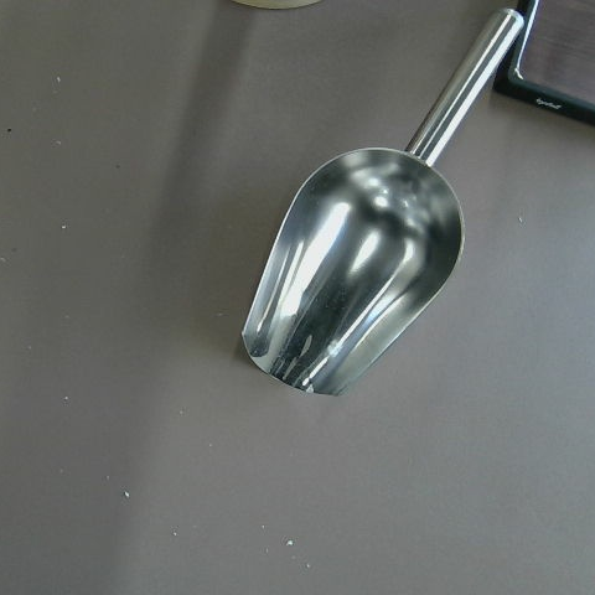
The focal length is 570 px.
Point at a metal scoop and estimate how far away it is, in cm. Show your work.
Position in the image: (353, 267)
Edge pixels: (333, 158), (462, 232)
Apparent span = √((462 − 333)² + (232 − 158)²) = 149 px
Actual span ≈ 8.2 cm
Distance = focal length × actual span ÷ apparent span = 570 × 8.2 ÷ 149 = 31.4 cm
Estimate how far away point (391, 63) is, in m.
0.36
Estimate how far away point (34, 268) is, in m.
0.35
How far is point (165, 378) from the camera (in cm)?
34.7
